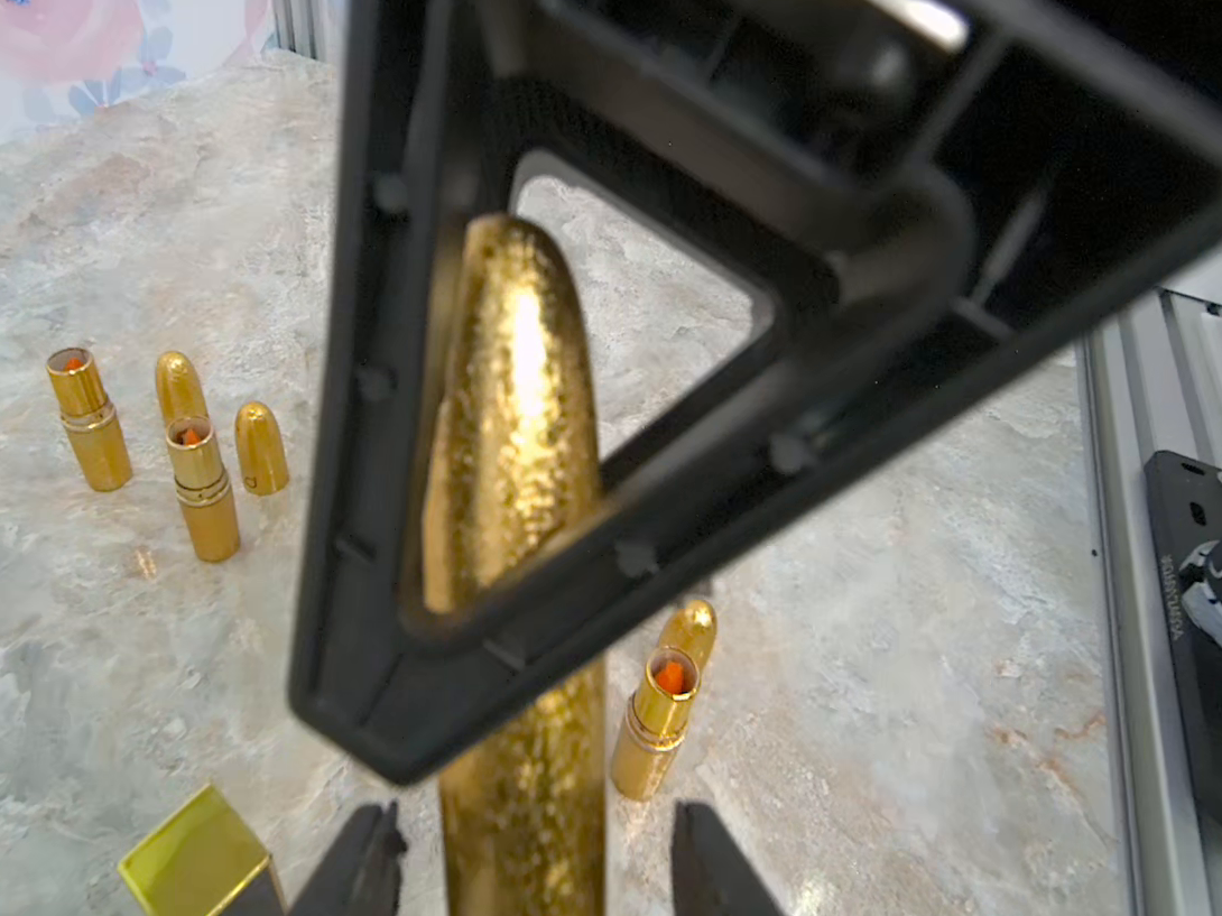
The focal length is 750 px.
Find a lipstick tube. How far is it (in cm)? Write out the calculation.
Pixel: (76, 381)
Edges: (63, 349), (116, 489)
Span in the image = √((116 − 63)² + (489 − 349)²) = 150 px
Actual span ≈ 6.1 cm
Depth = focal length × actual span / span in the image = 750 × 6.1 / 150 = 30.5 cm
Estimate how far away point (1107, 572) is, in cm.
34.1
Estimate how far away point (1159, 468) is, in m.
0.38
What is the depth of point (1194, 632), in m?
0.31
